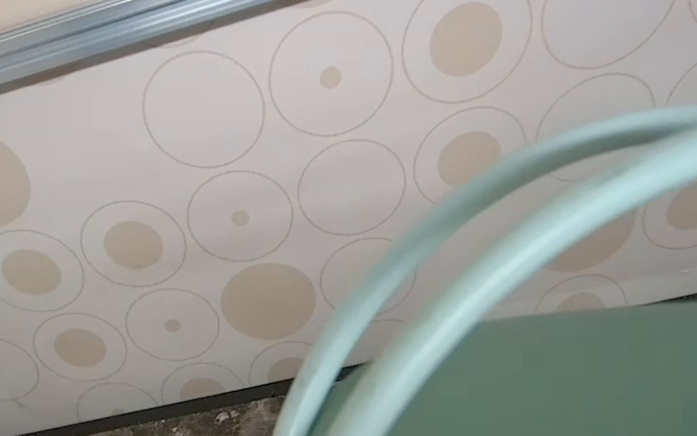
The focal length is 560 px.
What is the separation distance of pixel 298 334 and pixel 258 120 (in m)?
0.259

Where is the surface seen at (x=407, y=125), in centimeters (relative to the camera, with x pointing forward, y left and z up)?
(51.2, -4.7, 7.6)

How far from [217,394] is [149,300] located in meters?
0.155

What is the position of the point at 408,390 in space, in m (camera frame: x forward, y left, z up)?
(0.070, -0.007, -0.020)

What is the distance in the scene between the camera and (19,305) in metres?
0.555

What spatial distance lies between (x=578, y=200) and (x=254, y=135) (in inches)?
17.39

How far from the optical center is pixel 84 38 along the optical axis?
38.3 cm

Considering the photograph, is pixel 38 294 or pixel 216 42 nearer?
pixel 216 42

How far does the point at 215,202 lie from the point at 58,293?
201 millimetres

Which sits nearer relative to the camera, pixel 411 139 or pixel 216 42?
pixel 216 42

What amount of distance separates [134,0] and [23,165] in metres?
0.195

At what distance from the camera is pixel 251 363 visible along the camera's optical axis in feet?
2.150

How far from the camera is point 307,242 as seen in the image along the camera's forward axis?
0.571 m

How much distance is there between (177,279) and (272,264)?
0.330 feet

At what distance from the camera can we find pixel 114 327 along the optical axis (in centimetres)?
59.4

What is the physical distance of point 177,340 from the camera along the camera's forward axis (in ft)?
2.031

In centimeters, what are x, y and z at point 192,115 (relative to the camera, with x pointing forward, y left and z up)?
(47.1, 13.7, 8.2)

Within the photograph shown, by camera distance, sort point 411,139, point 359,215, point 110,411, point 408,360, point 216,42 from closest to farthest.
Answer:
point 408,360
point 216,42
point 411,139
point 359,215
point 110,411

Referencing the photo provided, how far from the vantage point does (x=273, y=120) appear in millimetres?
487

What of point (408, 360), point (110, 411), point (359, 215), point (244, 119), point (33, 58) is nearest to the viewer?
point (408, 360)

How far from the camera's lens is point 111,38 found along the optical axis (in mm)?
383

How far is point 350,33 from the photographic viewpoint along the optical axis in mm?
455
